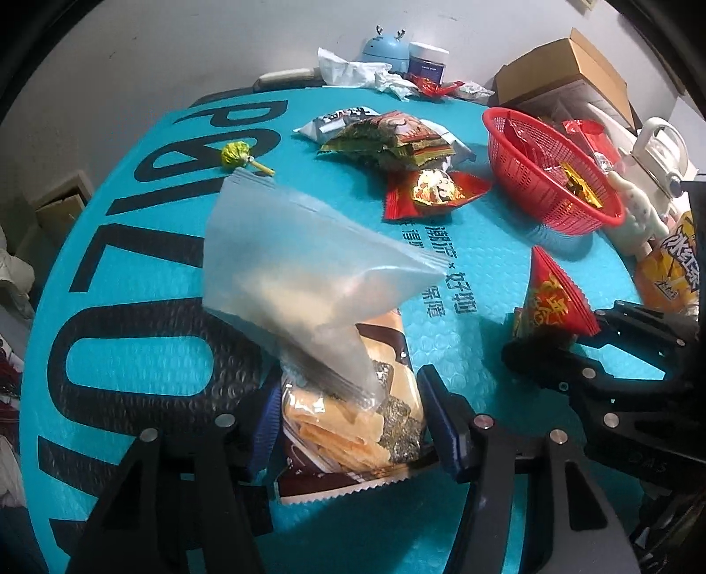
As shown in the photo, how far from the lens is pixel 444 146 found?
195 millimetres

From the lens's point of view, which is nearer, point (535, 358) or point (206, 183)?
point (535, 358)

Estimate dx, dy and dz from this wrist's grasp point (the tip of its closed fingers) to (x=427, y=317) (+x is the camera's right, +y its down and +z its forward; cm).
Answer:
(4.2, -2.4, 1.4)

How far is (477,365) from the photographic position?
13.3 cm

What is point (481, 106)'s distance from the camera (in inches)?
14.54

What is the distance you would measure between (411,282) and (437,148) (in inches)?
6.65

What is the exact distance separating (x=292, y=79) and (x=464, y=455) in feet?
1.719

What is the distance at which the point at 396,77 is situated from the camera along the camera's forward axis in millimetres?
312

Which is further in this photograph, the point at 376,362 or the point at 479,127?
the point at 479,127

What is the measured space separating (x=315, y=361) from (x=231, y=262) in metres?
0.048

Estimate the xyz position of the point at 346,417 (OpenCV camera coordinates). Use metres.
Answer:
(-0.002, 0.044, 0.093)

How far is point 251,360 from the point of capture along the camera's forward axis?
0.409 ft

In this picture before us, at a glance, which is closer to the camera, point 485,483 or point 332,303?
point 485,483

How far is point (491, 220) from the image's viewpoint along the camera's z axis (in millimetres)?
196

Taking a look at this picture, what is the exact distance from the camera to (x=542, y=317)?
0.330 ft

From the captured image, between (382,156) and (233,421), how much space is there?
193mm

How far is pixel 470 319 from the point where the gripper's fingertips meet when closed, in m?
0.075

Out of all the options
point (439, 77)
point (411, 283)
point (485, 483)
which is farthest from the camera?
point (439, 77)

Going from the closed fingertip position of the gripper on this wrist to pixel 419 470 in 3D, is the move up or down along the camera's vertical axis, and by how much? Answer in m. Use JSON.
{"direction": "down", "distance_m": 0.030}

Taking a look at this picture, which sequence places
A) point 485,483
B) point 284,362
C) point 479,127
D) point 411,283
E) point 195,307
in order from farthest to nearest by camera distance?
point 479,127 → point 195,307 → point 284,362 → point 411,283 → point 485,483

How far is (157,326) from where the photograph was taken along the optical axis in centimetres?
12.7

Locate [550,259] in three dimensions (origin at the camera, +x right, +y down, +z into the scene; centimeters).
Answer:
(9.5, -1.9, 10.3)

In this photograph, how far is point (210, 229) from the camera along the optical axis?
0.087 meters

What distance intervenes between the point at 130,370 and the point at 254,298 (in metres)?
0.099

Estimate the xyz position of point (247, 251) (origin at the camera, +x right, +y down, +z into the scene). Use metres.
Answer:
(-0.036, -0.016, 0.088)

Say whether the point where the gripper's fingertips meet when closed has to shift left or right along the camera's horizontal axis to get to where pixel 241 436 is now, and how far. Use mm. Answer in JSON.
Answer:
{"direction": "left", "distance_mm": 33}

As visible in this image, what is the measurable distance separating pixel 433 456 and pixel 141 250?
0.219 m
